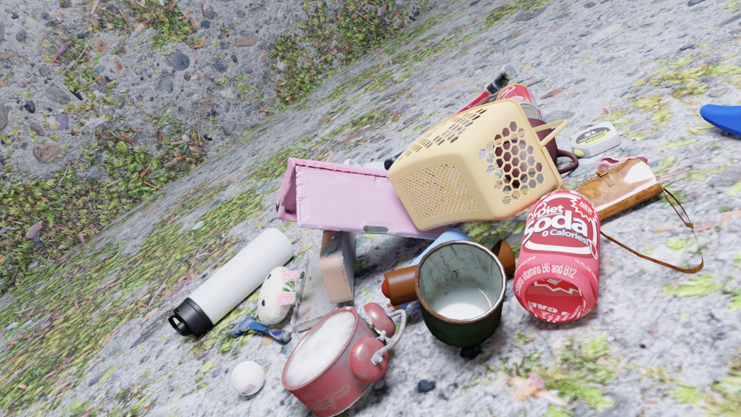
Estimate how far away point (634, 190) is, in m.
0.538
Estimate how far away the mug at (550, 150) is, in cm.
73.7
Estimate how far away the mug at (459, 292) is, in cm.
52.9
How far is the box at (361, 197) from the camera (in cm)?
71.9
